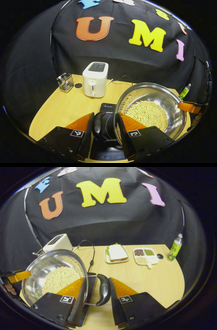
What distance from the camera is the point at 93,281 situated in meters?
0.283

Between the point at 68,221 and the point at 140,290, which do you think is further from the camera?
the point at 68,221

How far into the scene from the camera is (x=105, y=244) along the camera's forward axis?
712 millimetres

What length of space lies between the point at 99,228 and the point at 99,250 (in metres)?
0.214

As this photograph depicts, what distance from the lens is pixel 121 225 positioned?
23.11 inches

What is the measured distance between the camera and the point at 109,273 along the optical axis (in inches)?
14.53

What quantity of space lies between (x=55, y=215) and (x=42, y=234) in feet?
1.154

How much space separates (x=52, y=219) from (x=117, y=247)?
66.8 cm

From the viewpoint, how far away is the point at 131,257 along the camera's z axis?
461mm

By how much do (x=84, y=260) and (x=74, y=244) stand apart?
0.330m

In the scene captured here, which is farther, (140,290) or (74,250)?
(74,250)

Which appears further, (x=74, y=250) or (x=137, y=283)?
(x=74, y=250)

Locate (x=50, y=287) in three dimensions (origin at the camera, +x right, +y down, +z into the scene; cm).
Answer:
(-18.9, 15.4, 15.4)

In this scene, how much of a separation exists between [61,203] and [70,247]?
47.3 cm

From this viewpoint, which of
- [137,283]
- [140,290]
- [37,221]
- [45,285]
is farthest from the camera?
[37,221]

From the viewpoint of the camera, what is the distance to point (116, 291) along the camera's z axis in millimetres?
90

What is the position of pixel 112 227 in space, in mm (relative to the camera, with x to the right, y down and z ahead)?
(34, -202, 601)

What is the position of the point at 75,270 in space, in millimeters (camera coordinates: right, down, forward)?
(-103, 82, 207)

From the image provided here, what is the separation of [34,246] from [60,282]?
2.540 feet

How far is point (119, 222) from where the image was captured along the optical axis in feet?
1.871

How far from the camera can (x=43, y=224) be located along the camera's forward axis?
510mm

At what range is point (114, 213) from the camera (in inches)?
20.82

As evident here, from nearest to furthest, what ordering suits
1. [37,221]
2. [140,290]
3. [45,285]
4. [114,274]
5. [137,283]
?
[45,285]
[140,290]
[137,283]
[114,274]
[37,221]
